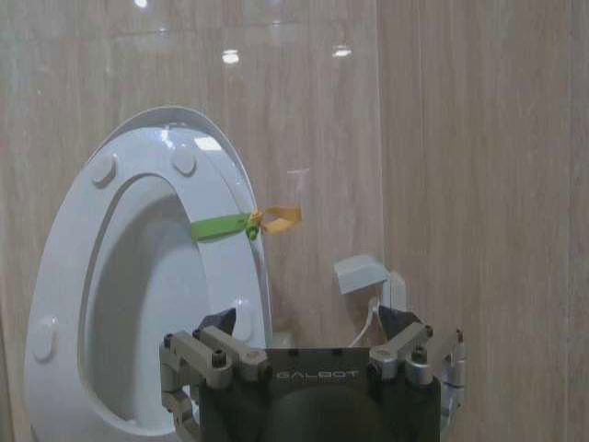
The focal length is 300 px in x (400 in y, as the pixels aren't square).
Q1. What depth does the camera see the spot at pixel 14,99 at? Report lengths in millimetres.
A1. 749

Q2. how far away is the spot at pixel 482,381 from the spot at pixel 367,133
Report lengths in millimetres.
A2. 479

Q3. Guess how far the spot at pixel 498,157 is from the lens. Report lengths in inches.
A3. 15.7

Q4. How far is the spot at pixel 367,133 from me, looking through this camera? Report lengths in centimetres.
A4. 75.4

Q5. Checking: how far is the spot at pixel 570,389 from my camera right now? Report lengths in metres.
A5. 0.303

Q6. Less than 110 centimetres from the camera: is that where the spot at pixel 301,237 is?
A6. yes

